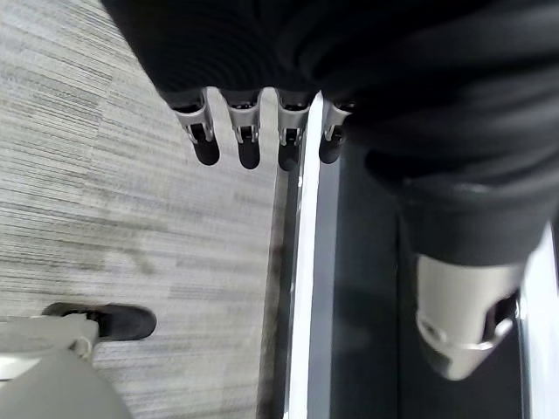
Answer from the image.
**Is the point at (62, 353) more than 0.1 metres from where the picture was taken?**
Yes

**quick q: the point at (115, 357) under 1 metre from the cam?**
Yes

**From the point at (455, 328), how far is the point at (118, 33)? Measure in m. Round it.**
0.82 metres

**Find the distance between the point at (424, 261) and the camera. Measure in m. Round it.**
0.07 metres

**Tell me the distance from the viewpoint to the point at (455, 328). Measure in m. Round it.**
0.07 metres

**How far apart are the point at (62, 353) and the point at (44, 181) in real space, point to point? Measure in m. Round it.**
0.48 metres

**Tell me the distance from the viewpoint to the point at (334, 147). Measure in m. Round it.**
0.16 metres

